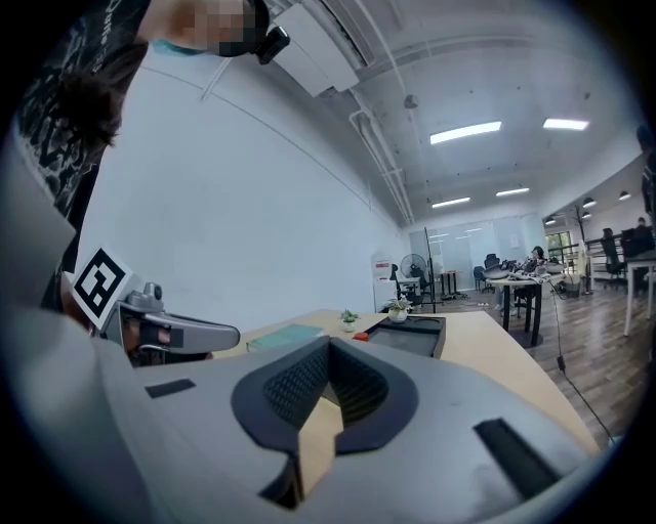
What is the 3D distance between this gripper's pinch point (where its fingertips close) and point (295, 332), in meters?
0.549

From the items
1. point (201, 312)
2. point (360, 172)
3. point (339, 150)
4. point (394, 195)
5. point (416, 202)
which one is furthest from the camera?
point (416, 202)

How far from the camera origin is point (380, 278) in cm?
232.0

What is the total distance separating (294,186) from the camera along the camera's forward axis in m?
1.177

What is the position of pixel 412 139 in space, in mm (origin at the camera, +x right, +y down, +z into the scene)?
(1844, -2626, 2660)

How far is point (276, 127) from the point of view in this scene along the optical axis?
41.93 inches

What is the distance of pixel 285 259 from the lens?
1.002 metres

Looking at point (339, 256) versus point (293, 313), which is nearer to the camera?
point (293, 313)

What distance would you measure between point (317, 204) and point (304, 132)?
35.57 inches

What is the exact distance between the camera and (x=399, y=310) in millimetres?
467

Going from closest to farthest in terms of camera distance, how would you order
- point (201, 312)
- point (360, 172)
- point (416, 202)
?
point (201, 312)
point (360, 172)
point (416, 202)

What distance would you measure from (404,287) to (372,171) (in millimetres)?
2828

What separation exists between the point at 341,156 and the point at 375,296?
7.418 ft

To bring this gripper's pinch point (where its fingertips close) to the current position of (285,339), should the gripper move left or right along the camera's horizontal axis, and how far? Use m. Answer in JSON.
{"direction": "left", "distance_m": 0.150}

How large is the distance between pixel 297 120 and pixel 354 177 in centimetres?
129.4

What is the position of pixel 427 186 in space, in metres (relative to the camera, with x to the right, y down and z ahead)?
(3.455, -2.509, 4.571)

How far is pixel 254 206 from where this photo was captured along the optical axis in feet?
2.814

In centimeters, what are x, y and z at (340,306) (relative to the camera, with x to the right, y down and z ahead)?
(11.7, 47.1, 147.0)

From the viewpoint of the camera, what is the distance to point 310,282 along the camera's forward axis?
1.169m

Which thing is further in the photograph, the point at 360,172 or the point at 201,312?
the point at 360,172

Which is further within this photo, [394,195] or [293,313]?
[394,195]

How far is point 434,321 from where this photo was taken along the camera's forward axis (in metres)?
0.419

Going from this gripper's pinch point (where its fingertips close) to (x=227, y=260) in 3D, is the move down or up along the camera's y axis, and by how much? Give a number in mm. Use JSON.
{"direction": "up", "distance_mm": 43}

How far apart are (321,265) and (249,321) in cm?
73.9

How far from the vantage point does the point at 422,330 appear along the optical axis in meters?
0.386

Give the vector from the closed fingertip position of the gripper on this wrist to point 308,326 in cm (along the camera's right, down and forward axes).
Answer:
(-8.4, 24.8, 53.4)

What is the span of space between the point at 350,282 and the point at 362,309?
17.66 inches
